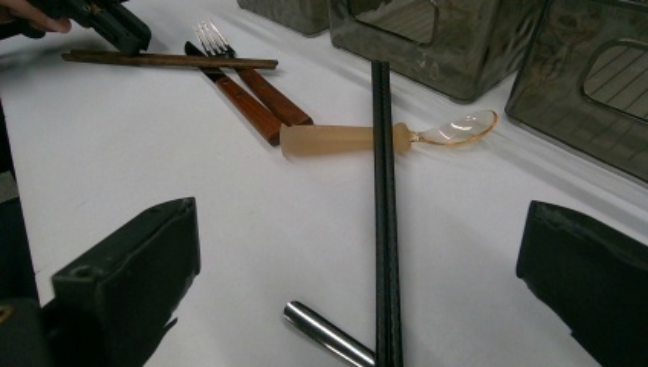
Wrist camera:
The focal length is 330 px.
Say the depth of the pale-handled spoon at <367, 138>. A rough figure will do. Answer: Approx. 20 centimeters.
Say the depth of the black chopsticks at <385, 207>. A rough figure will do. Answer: Approx. 17 centimeters.
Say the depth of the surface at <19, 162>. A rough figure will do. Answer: Approx. 25 centimeters.
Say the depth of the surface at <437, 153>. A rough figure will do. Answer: Approx. 20 centimeters.
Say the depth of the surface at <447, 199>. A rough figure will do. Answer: Approx. 18 centimeters.
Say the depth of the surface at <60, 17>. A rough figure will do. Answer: Approx. 30 centimeters.
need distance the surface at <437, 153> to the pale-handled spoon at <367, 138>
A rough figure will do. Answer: Approx. 4 centimeters.
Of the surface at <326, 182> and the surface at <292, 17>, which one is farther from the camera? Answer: The surface at <292, 17>.
